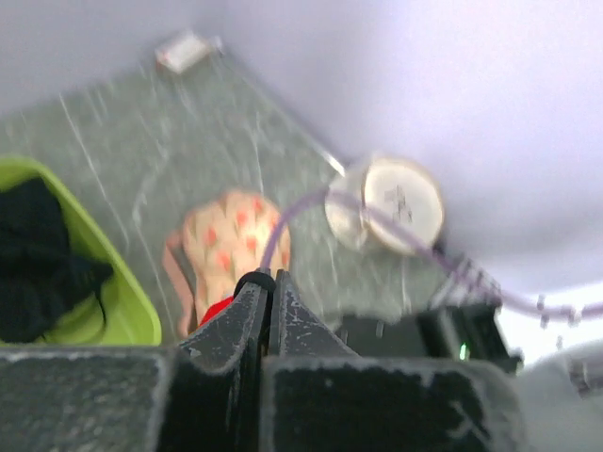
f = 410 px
Input: depth from camera for the point at (269, 194)
(Unit: meters) Number only.
Output: 0.736
Input: depth from camera for the point at (268, 104)
(Unit: meters) Number only.
Output: 0.854
Input: depth from camera for the point at (225, 137)
(Unit: meters) Number only.
Output: 0.770
Input: depth from camera for the point at (70, 326)
(Unit: meters) Number only.
Output: 0.519
Input: depth from camera for the point at (440, 238)
(Unit: meters) Number only.
Output: 0.813
Input: depth from camera for the point at (78, 220)
(Unit: meters) Number only.
Output: 0.531
